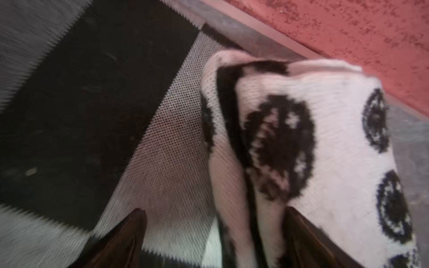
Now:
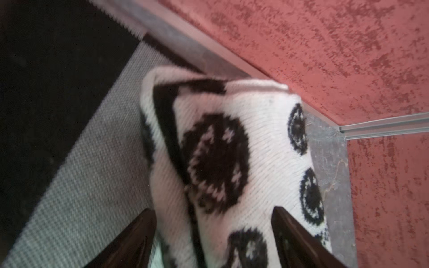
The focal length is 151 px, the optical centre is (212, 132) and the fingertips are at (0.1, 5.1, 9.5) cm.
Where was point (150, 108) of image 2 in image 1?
[212, 91]
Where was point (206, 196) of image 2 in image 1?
[270, 182]
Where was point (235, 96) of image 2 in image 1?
[302, 76]
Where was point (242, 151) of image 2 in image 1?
[307, 139]
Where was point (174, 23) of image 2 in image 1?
[228, 12]
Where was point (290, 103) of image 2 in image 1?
[367, 87]
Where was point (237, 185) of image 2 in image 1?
[302, 177]
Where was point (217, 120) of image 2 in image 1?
[282, 103]
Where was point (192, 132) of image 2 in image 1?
[256, 114]
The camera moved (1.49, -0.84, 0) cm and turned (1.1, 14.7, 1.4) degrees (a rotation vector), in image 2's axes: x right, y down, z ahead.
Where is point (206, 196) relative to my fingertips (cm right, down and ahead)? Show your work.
In image 1: (270, 182)
Lens distortion: small
With the camera's turn undone = (270, 182) rotated by (-1.1, -14.7, -1.4) degrees = (230, 181)
Parallax in x = 230 - 206 = 24 px
Pixels from centre = 230 - 212 = 18 px
Depth = (focal length * move right - pixels from centre * move ahead) / parallax = (151 * 1.49 - 18 * 0) / 24 = (224.99 - 0) / 24 = 224.99 / 24 = 9.4 cm
Right of the camera: about -0.3 cm
Down from the camera: about 3.7 cm
Offset = (right, down, depth) - fingertips = (-0.3, 3.7, 9.4) - (0.1, 5.1, 9.5) = (-0.4, -1.4, -0.1) cm
Between the fingers? maybe
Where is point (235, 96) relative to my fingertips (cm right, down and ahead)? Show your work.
In image 1: (302, 76)
Lens distortion: small
With the camera's turn undone = (302, 76) rotated by (-1.1, -14.7, -1.4) degrees = (254, 83)
Parallax in x = 254 - 235 = 19 px
Pixels from centre = 254 - 212 = 42 px
Depth = (focal length * move right - pixels from centre * move ahead) / parallax = (151 * 1.49 - 42 * 0) / 19 = (224.99 - 0) / 19 = 224.99 / 19 = 11.8 cm
Right of the camera: about 1.8 cm
Down from the camera: about -2.6 cm
Offset = (right, down, depth) - fingertips = (1.8, -2.6, 11.8) - (0.1, 5.1, 9.5) = (1.7, -7.7, 2.3) cm
Between the fingers? no
